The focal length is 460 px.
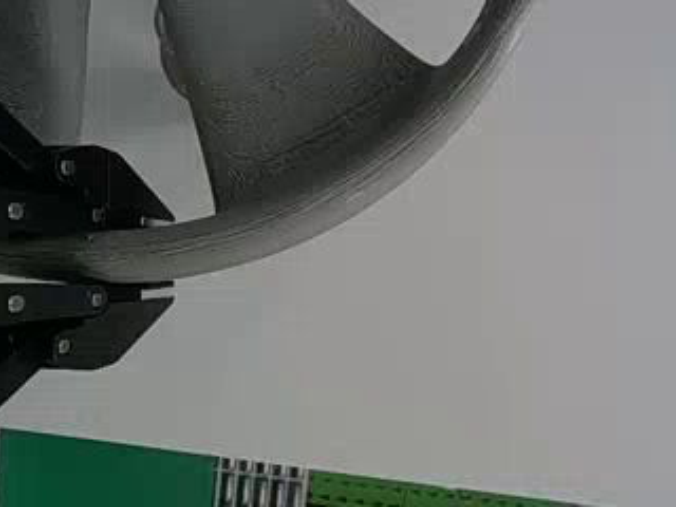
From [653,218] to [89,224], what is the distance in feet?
1.247

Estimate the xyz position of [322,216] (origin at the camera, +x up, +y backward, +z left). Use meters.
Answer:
(0.010, -0.123, 0.004)

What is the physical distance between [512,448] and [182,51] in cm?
35.7

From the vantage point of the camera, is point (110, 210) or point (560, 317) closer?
point (110, 210)

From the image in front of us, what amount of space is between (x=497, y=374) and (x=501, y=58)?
0.929 ft

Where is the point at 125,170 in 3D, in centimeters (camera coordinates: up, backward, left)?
(2.3, -12.8, 5.9)

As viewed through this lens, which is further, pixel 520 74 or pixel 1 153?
pixel 520 74

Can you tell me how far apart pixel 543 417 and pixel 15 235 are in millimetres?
366

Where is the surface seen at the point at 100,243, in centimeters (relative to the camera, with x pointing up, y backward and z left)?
(0.2, -11.6, 5.9)

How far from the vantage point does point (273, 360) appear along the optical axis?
36.1 cm

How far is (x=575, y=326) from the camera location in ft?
1.142

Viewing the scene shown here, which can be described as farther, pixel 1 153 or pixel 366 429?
pixel 366 429

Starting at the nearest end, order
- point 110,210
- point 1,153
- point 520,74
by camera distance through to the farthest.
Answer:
point 1,153
point 110,210
point 520,74

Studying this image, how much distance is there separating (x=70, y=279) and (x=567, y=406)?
14.15 inches

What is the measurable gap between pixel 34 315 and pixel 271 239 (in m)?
0.055

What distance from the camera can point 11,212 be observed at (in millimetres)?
100

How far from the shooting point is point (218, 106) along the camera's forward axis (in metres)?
0.146

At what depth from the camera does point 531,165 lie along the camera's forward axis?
344mm

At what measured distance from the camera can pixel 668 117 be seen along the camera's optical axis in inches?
13.26

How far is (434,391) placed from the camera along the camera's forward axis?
14.03 inches

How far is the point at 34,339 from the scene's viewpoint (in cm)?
10.7

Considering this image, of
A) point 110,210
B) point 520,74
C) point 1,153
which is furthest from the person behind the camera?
point 520,74

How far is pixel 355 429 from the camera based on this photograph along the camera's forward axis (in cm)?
36.1
